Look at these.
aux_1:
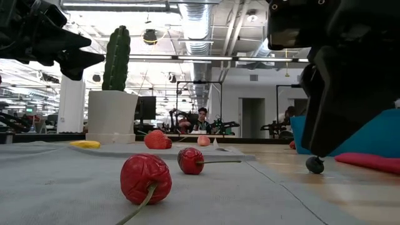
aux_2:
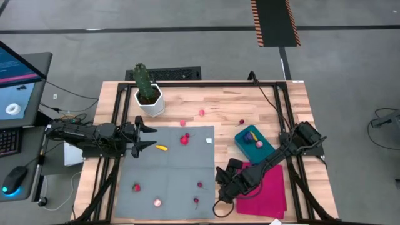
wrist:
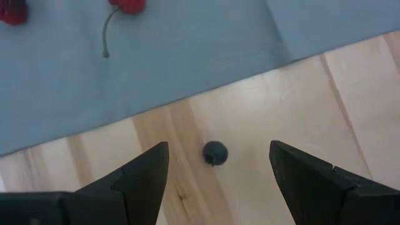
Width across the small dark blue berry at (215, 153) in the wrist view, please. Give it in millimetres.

about 16 millimetres

